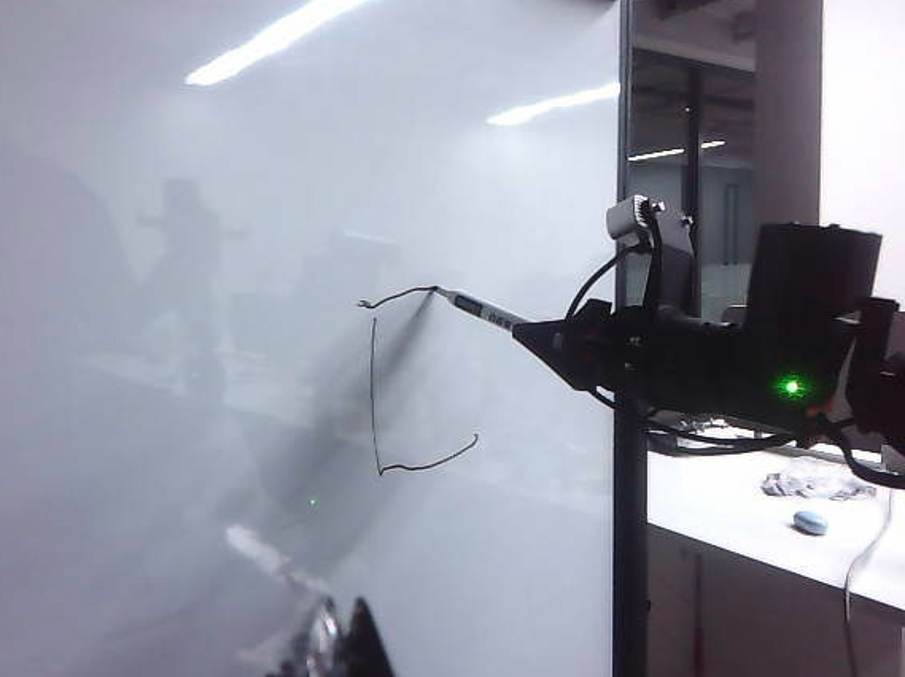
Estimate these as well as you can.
hand lateral shift for the whiteboard at pixel (135, 251): 16.1 cm left
the whiteboard at pixel (135, 251) distance from viewpoint: 44.3 cm
